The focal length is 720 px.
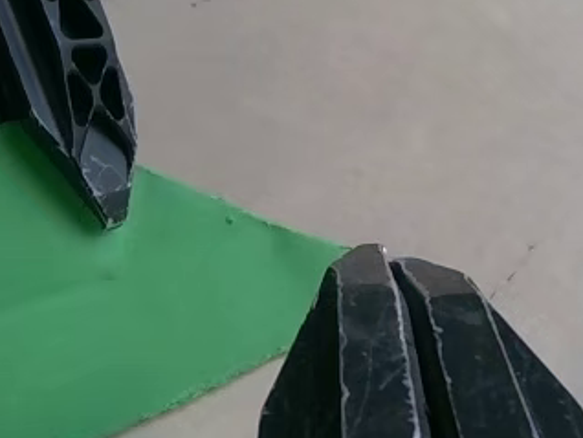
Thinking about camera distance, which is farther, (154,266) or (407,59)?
(407,59)

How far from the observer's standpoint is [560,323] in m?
0.158

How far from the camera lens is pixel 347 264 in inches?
3.29

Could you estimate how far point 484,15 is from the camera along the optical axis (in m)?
0.216

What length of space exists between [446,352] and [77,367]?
0.108m

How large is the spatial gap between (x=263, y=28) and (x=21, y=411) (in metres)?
0.134

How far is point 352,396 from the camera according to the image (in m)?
0.065

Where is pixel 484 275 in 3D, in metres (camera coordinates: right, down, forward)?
(0.046, 0.013, 0.167)

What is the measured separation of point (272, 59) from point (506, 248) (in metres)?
0.094

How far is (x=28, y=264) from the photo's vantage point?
16.4cm

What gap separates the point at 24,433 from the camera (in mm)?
152

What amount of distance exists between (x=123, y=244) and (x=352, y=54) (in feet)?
0.302

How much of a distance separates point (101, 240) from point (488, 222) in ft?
0.305

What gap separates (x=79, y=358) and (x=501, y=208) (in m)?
0.105

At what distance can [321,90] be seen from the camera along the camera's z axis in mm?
208

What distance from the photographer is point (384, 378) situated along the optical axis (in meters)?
0.067

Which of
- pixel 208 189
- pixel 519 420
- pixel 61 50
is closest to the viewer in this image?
pixel 519 420

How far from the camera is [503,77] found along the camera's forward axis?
200 millimetres

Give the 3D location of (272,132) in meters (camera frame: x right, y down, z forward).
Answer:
(-0.005, -0.024, 0.199)

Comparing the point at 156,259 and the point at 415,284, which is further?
the point at 156,259

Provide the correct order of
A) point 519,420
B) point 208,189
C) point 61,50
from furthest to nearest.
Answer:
point 208,189 > point 61,50 > point 519,420

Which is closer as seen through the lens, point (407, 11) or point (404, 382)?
point (404, 382)

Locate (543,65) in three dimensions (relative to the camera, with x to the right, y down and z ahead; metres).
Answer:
(0.073, -0.044, 0.200)
